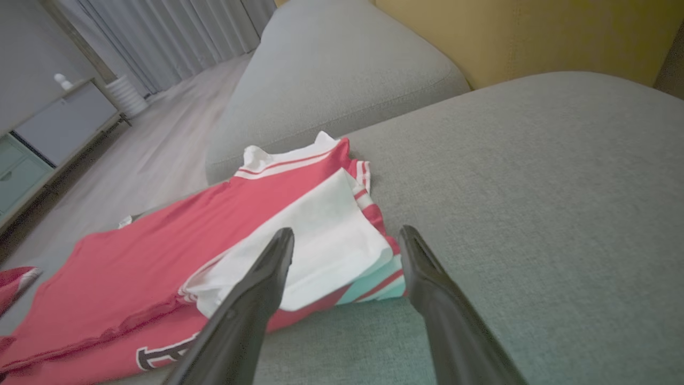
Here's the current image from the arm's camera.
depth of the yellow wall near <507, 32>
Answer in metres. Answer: 0.388 metres
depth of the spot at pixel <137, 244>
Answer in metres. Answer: 0.310 metres
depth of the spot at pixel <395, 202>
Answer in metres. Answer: 0.226 metres
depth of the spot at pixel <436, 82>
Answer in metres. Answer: 0.462 metres
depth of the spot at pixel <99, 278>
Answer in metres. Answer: 0.288 metres
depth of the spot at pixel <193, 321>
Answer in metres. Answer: 0.192 metres
